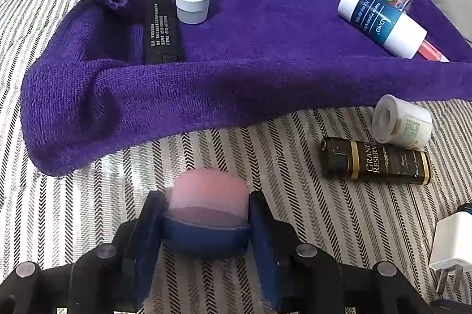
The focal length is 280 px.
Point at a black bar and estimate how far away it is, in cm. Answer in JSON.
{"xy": [163, 31], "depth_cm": 16.3}
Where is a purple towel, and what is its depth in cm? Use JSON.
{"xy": [255, 69], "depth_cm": 12.2}
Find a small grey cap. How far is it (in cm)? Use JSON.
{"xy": [192, 2], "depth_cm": 16.7}
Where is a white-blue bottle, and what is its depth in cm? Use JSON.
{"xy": [380, 20], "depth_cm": 16.8}
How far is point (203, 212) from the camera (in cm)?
10.4
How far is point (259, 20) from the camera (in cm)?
19.0
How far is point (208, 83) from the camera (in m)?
0.123
